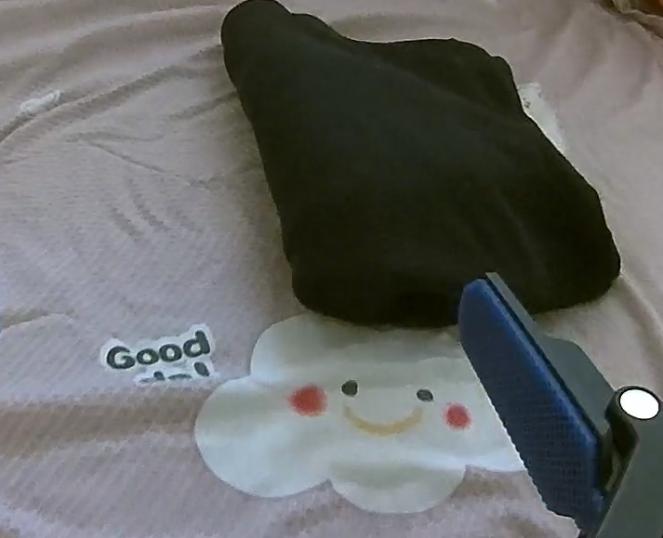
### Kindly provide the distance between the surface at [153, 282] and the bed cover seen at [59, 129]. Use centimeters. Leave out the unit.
13.4

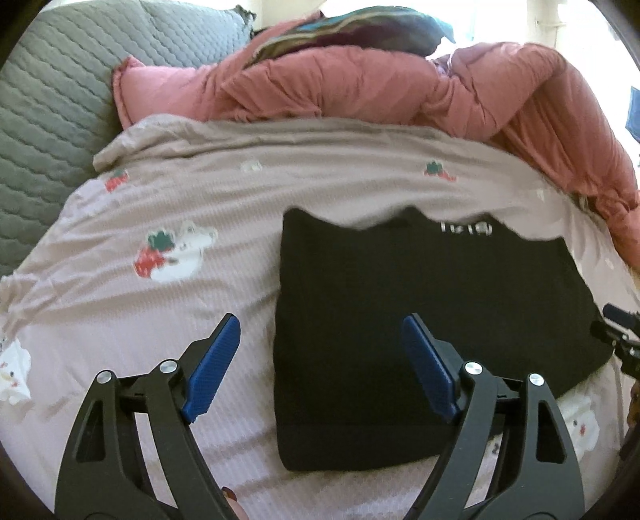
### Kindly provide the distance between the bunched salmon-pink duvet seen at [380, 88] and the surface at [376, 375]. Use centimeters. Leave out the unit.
47.0

